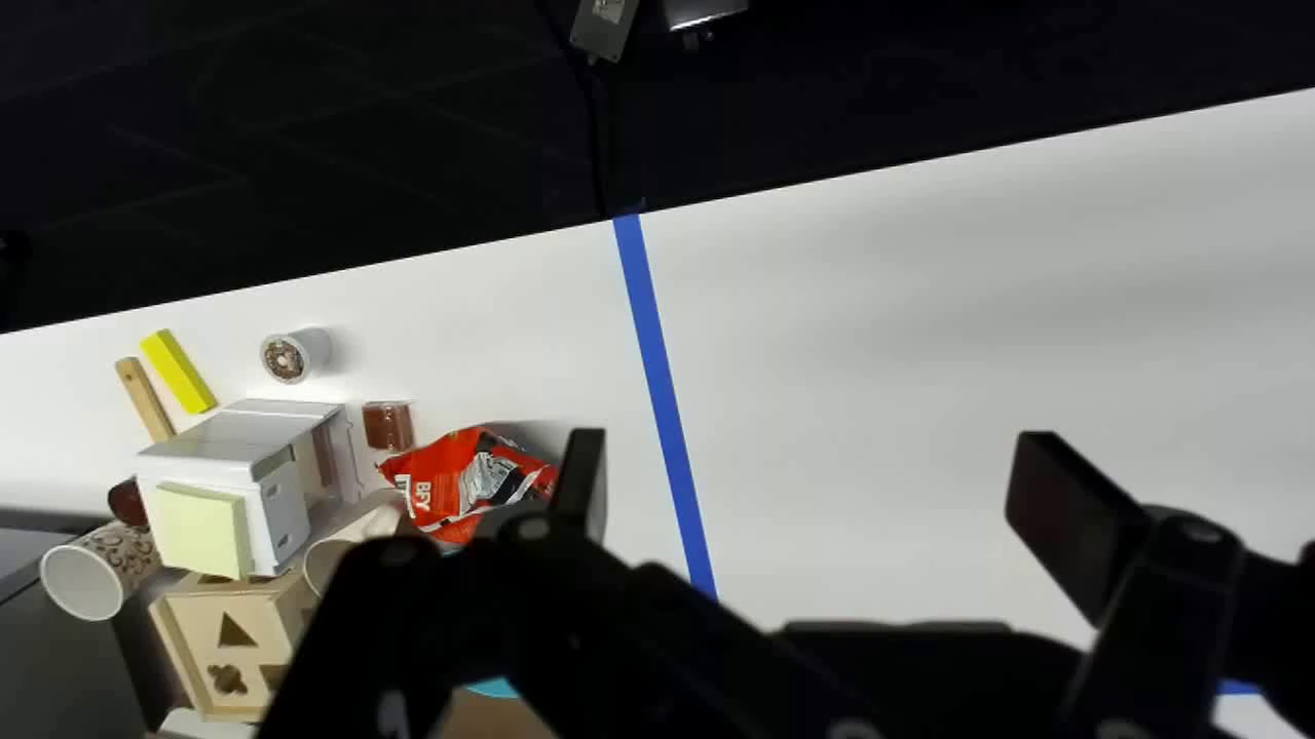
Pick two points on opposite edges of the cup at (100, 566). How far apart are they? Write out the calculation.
Physical size ≈ 7.9 cm
Edge pixels: (86, 535), (119, 609)
Apparent size = √((119 − 86)² + (609 − 535)²) = 81 px
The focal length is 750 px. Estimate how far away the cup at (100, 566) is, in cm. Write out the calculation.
Depth = focal length × physical size / apparent size = 750 × 7.9 / 81 = 73.1 cm
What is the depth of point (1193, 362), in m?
0.587
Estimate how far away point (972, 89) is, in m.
1.298
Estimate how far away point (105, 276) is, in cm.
186.7
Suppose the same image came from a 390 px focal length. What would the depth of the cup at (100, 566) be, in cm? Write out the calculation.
Depth = focal length × physical size / apparent size = 390 × 7.9 / 81 = 38.0 cm
